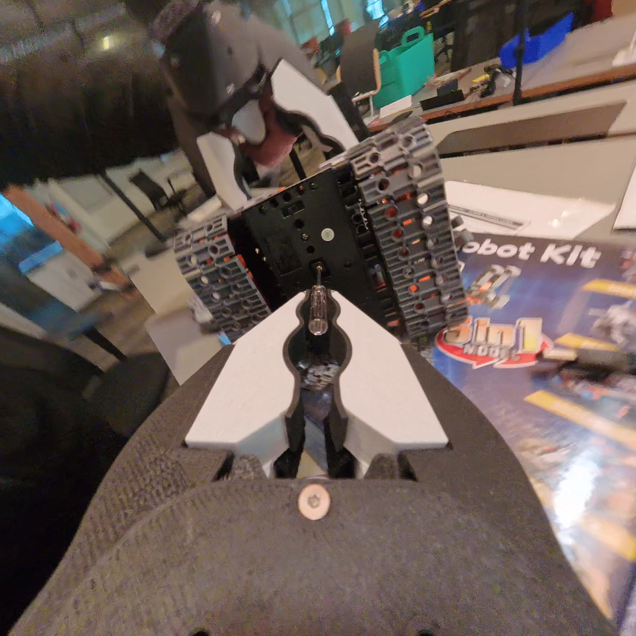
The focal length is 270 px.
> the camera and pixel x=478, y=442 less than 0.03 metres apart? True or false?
False
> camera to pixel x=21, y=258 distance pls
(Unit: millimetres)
About 3773 millimetres
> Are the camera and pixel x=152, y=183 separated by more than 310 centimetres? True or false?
True
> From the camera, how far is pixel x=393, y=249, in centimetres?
About 14.8 centimetres
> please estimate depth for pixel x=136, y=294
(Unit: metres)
About 3.482 metres
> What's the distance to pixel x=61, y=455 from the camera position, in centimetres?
About 22.6 centimetres
